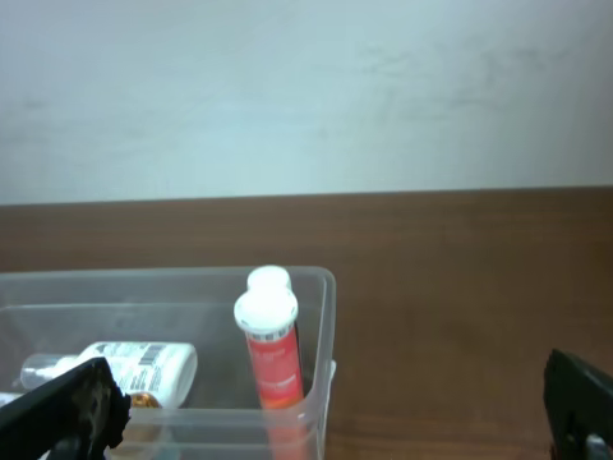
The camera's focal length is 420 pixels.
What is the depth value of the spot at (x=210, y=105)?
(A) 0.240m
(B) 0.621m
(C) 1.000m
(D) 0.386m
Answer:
(B) 0.621m
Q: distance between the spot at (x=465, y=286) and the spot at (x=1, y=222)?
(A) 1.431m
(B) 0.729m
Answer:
(B) 0.729m
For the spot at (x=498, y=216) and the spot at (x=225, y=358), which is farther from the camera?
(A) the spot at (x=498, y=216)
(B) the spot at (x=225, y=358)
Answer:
(A) the spot at (x=498, y=216)
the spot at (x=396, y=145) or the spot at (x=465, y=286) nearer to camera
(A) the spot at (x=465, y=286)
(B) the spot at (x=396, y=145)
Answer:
(A) the spot at (x=465, y=286)
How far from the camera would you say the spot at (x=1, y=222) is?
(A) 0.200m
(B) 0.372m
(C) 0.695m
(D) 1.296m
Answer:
(C) 0.695m
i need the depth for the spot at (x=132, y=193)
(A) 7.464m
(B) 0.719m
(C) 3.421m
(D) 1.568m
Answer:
(B) 0.719m
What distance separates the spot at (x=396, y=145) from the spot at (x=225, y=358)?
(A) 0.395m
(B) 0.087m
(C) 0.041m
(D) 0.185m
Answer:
(A) 0.395m
